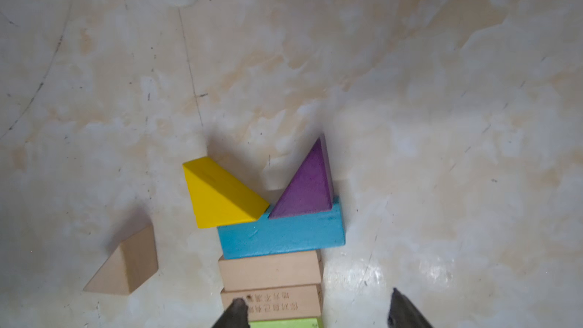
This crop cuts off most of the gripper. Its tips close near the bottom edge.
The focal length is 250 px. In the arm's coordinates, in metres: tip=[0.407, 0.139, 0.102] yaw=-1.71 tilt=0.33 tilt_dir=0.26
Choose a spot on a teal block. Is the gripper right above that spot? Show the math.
Teal block: at (316, 230)
Where the gripper would land: (335, 232)
Offset right in the image ≈ -0.013 m
Offset up in the image ≈ 0.001 m
Image right, in the arm's axes = (cos(yaw), sin(yaw)) = (cos(-1.71), sin(-1.71)) = (-0.139, -0.990)
Image up, in the arm's axes = (-sin(yaw), cos(yaw)) = (0.990, -0.139)
Move = offset right * image right + offset up * image up = -0.013 * (-0.139, -0.990) + 0.001 * (0.990, -0.139) = (0.003, 0.013) m
Goal = tip + move = (0.407, 0.139) + (0.003, 0.013) = (0.410, 0.152) m
Distance to move = sqrt(0.003^2 + 0.013^2) = 0.013 m
Lined up (within 0.02 m)? 0.013 < 0.02, so yes
